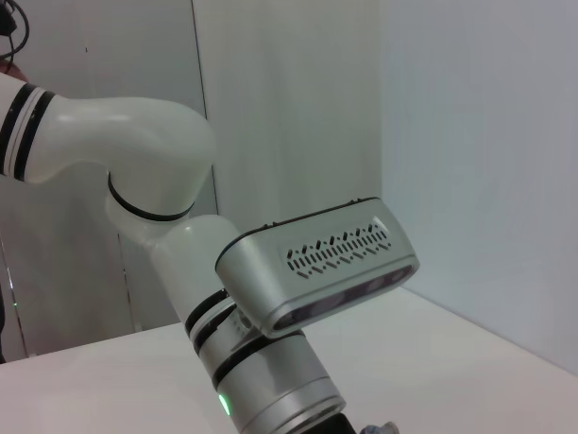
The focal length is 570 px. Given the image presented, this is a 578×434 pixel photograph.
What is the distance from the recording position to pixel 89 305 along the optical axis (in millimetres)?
1668

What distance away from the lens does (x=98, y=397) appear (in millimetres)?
583

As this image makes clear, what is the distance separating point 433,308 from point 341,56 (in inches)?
22.68

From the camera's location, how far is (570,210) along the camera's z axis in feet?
1.778

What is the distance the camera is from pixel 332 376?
1.955ft

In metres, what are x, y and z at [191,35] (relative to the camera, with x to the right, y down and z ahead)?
(-0.276, -0.513, 1.637)

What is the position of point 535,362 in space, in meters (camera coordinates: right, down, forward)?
(0.258, 0.153, 0.599)

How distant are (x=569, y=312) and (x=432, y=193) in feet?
0.747

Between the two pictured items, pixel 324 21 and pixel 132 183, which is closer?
pixel 132 183

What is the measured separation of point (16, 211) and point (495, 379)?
134.1cm

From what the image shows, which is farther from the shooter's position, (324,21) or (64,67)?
(64,67)

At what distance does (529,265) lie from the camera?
1.969ft

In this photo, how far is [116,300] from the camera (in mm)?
1697

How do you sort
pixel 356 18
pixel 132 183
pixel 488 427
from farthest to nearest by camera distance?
pixel 356 18 → pixel 488 427 → pixel 132 183

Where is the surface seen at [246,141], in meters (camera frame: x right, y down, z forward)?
(-0.117, -0.207, 1.565)

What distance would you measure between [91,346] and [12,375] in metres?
0.090

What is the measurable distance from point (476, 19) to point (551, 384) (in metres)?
0.384

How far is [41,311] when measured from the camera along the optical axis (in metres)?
1.619

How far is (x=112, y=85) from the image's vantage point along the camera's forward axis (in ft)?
5.218

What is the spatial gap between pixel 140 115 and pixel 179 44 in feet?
4.368

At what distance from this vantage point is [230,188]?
172.1 cm

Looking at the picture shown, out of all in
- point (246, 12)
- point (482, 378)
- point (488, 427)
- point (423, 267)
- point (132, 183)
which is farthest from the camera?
point (246, 12)

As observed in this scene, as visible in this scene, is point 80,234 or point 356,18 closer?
point 356,18
